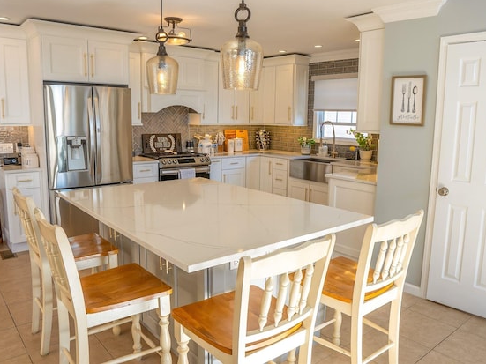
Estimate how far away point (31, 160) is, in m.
4.28
